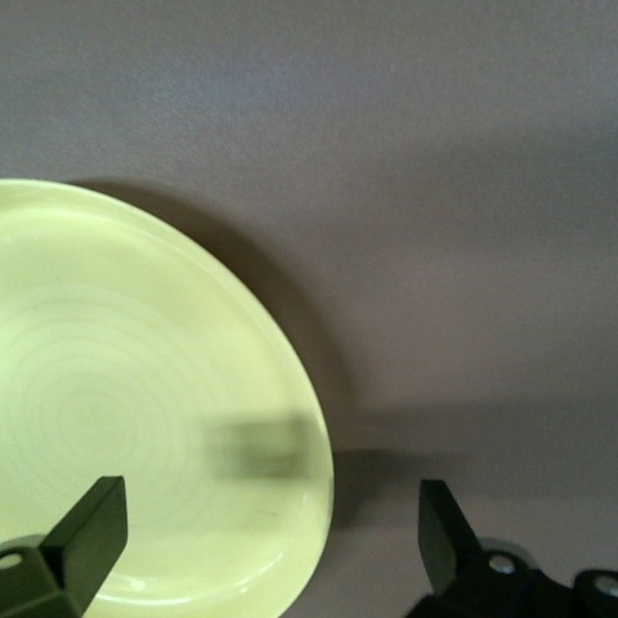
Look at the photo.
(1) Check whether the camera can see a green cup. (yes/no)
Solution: No
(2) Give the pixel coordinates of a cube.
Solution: I'd need a view that shows the cube, and this one doesn't.
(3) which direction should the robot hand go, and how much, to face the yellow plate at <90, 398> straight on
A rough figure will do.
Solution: You'd go 67 millimetres to the left and 27 millimetres up.
